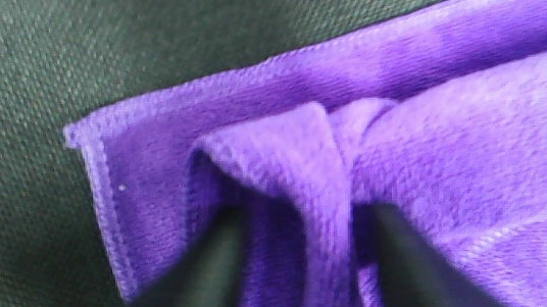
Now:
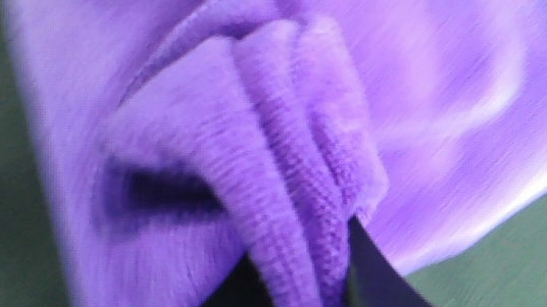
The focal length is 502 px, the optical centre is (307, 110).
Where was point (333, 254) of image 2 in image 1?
moved
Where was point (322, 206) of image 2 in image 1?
moved
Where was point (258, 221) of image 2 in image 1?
moved
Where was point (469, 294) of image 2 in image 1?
out of view
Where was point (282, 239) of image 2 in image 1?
moved
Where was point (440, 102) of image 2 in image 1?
out of view
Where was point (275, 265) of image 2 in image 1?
moved
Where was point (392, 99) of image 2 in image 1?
out of view
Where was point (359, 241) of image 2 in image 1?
on the gripper
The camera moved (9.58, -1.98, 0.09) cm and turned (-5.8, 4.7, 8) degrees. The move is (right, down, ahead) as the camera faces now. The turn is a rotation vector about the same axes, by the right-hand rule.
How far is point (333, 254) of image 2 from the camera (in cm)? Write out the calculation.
Match in image 1: it moved, so can't triangulate
Depth by eye ≈ 8.5 cm
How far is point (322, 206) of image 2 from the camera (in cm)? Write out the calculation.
Match in image 1: it moved, so can't triangulate
Depth by eye ≈ 8.7 cm
